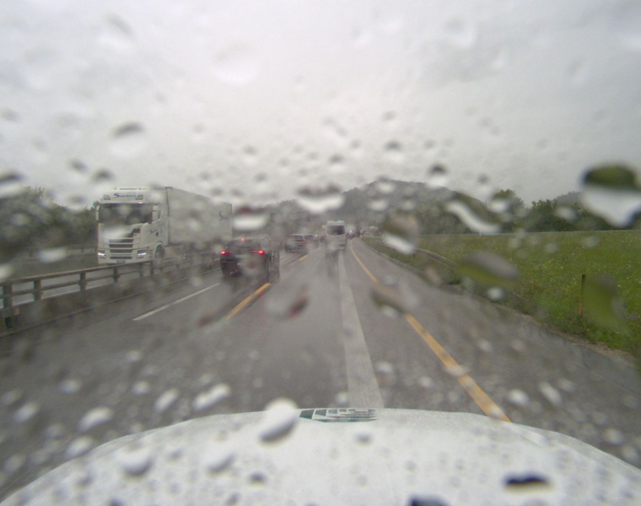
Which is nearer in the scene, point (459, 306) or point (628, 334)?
point (628, 334)

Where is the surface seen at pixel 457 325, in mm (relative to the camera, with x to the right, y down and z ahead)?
(2193, 1120, 7375)

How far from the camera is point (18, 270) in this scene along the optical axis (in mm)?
8239

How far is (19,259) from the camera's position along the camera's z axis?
8.32 meters

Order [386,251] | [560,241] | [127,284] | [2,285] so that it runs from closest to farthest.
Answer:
1. [2,285]
2. [127,284]
3. [560,241]
4. [386,251]

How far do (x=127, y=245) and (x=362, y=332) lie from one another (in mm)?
18568

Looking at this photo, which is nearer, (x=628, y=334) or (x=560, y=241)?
(x=628, y=334)

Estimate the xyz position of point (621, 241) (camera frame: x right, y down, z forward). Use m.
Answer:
(16.14, -0.61, 24.45)

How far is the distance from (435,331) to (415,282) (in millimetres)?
7026

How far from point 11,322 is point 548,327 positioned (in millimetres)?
8607

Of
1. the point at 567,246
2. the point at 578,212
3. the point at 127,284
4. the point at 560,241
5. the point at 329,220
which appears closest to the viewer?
the point at 127,284

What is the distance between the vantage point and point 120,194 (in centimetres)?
2284

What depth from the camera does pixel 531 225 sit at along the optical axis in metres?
64.1

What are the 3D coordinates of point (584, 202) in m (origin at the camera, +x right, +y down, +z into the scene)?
(34.51, -6.58, 59.49)

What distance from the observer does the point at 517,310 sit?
355 inches

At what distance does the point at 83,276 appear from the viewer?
391 inches

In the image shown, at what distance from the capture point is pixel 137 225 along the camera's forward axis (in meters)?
22.6

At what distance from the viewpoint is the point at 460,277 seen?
1427 centimetres

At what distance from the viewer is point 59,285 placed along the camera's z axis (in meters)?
8.69

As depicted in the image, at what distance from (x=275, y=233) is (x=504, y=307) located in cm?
904

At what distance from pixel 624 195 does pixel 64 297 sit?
2328 inches

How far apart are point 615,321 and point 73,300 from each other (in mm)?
9766

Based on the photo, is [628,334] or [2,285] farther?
[2,285]
